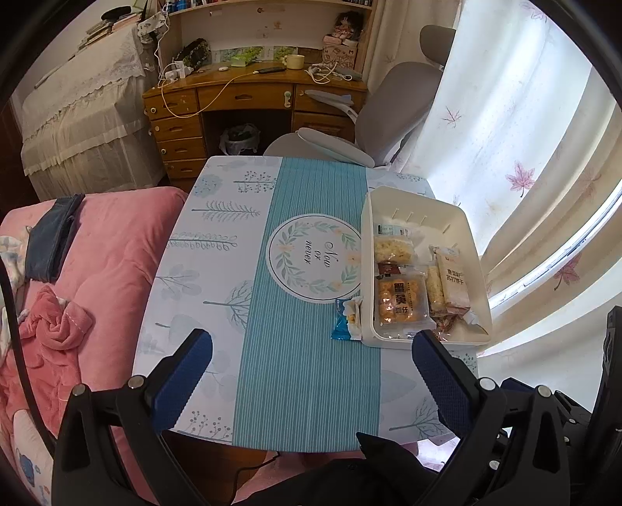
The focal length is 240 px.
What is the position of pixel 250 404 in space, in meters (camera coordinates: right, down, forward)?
(-0.092, 0.217, 0.319)

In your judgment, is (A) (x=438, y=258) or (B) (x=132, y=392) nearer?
(B) (x=132, y=392)

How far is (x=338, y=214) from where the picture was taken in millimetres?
530

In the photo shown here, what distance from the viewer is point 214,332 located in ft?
1.216

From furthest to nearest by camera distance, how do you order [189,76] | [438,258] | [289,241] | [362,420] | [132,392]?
[189,76] > [289,241] > [438,258] > [362,420] > [132,392]

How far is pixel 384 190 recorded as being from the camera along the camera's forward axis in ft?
1.556

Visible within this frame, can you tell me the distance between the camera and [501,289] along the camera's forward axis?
343 millimetres

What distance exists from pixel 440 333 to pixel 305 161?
0.535 m

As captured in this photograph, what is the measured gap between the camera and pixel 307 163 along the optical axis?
616 mm

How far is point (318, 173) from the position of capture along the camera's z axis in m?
0.597

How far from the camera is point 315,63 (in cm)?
106.2

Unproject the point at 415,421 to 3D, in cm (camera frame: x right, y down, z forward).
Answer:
(18.3, 27.3, 32.0)

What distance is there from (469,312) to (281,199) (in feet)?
1.507

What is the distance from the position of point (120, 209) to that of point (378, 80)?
48.71 inches

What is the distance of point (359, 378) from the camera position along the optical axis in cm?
35.7

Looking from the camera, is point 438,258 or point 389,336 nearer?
point 389,336

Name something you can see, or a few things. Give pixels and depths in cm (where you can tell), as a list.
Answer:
- tan biscuit pack [453, 278]: 38.0 cm
- white bin [463, 222]: 46.5 cm
- small table [218, 273]: 42.7 cm
- blue snack packet [342, 321]: 38.2 cm
- orange cracker pack [400, 302]: 35.9 cm
- pink bed [97, 273]

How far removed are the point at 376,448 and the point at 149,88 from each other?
67.20 inches
